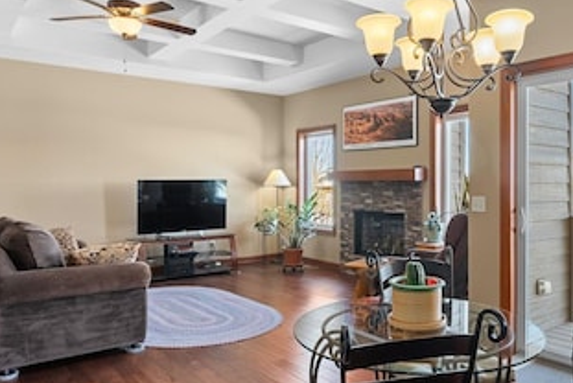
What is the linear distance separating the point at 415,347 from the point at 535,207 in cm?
245

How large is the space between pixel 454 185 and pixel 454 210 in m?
0.30

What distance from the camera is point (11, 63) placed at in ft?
20.3

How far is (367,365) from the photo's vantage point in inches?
54.3

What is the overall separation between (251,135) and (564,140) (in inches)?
201

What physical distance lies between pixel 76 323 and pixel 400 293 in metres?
2.56

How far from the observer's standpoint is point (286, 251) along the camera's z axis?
7044 millimetres

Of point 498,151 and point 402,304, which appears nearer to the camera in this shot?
point 402,304

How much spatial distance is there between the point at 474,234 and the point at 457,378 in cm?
240

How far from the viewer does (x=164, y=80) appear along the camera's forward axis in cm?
701

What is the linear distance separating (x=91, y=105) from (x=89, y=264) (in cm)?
336

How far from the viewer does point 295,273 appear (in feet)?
22.7

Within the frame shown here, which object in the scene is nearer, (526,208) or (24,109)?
(526,208)

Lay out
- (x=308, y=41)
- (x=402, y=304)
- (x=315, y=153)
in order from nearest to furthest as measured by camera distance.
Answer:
(x=402, y=304) → (x=308, y=41) → (x=315, y=153)

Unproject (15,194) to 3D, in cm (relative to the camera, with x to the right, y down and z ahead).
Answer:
(-308, 4, 623)

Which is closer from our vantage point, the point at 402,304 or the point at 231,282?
the point at 402,304

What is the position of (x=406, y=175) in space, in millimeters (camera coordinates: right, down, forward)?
(1460, -182, 5758)

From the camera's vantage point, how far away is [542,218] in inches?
133

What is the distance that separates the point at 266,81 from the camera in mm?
6886

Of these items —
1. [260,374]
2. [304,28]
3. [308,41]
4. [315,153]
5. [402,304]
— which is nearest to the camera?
[402,304]

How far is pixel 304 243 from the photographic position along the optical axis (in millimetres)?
7598

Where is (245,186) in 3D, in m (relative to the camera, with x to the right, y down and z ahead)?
(-0.55, -0.06, 7.73)

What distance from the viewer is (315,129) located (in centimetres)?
733
